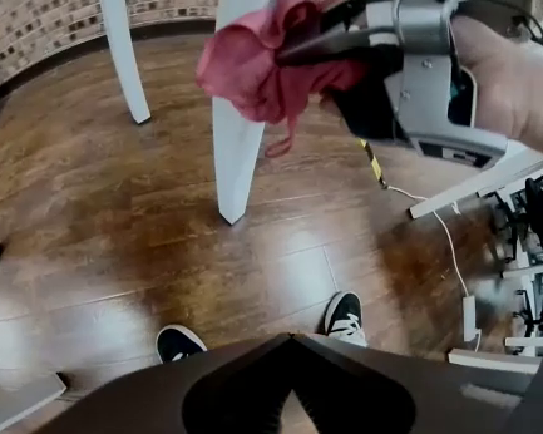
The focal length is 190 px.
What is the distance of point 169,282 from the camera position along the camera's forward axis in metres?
0.440

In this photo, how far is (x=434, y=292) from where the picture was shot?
0.603 metres

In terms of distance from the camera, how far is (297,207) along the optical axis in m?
0.598

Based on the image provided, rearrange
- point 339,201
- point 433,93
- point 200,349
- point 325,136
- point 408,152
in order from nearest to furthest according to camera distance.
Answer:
point 433,93 → point 200,349 → point 339,201 → point 325,136 → point 408,152

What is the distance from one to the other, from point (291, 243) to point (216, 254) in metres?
0.215

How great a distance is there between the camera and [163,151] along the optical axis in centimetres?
57.0

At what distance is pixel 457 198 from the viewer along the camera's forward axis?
0.514 metres

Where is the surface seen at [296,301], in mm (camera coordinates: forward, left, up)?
(487, -68, -234)

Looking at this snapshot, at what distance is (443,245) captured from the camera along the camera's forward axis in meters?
0.717

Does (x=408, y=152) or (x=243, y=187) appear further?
(x=408, y=152)

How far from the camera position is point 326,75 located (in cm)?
13.4

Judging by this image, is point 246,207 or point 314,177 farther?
point 314,177

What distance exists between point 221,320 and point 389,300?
0.555 meters

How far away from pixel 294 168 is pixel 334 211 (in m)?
0.201

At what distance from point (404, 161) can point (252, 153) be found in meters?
0.913

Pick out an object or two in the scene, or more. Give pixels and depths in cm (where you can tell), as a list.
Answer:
- cloth (253, 54)
- leg (241, 142): 26.5 cm

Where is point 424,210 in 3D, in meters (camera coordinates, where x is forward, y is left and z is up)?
(0.653, -0.633, 0.047)

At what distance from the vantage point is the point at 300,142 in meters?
0.705
